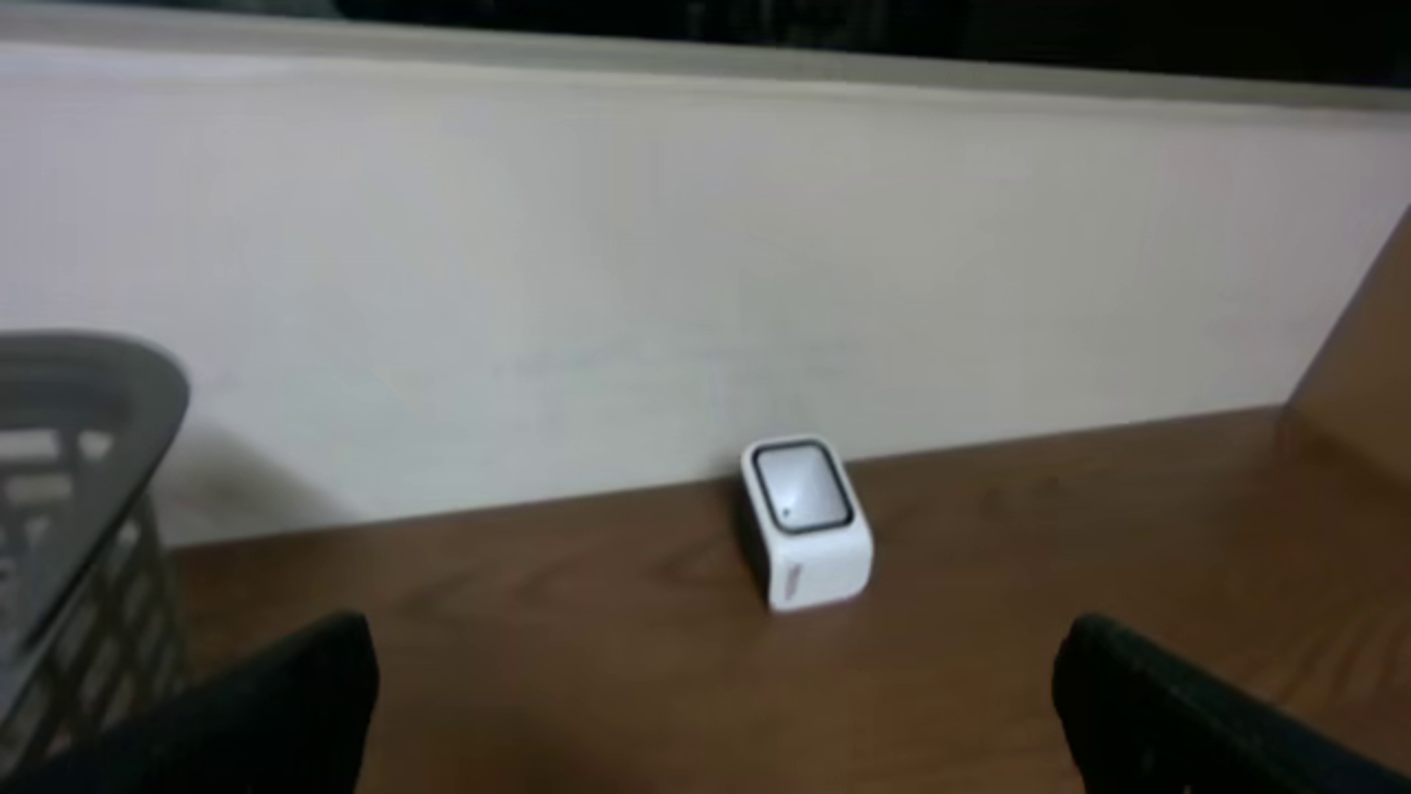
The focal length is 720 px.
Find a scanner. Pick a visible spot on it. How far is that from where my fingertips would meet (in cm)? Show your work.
Where the fingertips would meet: pixel (703, 652), depth ≈ 9.5 cm
Scanner: pixel (803, 523), depth ≈ 57.1 cm
Ahead = object depth - fingertip depth = 57.1 - 9.5 = 47.6 cm
Right of the fingertips ≈ 7.5 cm
Down from the fingertips ≈ 6.5 cm
Total distance = sqrt(ahead^2 + right^2 + down^2) = sqrt(47.6^2 + 7.5^2 + 6.5^2) = 48.6 cm
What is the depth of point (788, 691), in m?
0.52
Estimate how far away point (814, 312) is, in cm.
61.8
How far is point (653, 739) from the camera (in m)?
0.48
